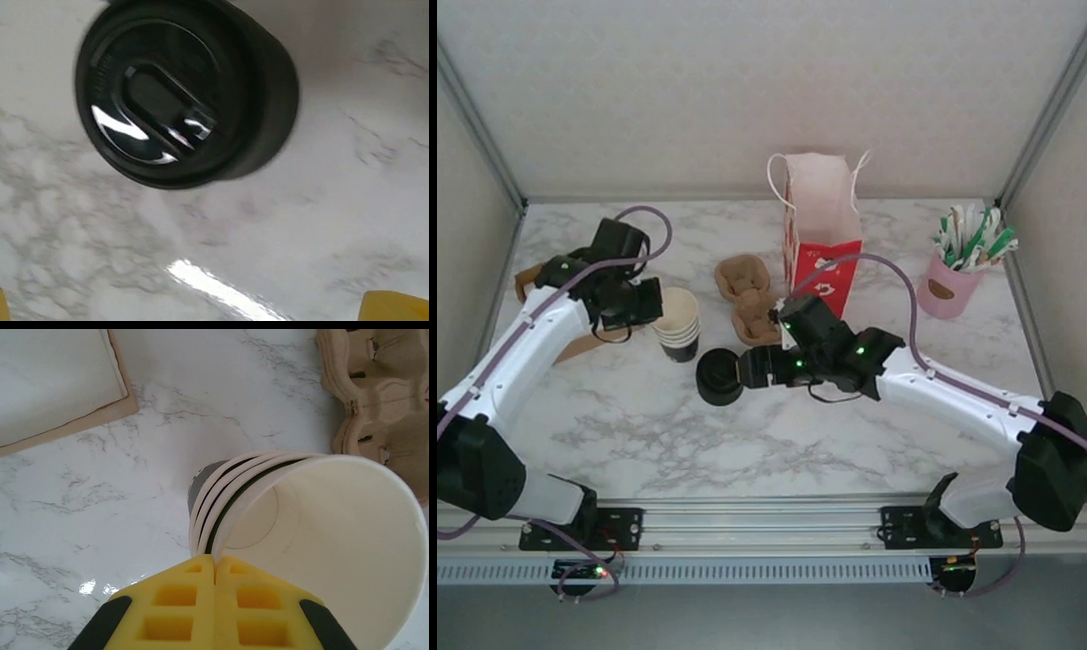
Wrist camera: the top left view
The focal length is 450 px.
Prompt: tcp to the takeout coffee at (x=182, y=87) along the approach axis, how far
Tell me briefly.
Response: The approach-axis offset between the TCP and the takeout coffee at (x=182, y=87) is 98 mm.

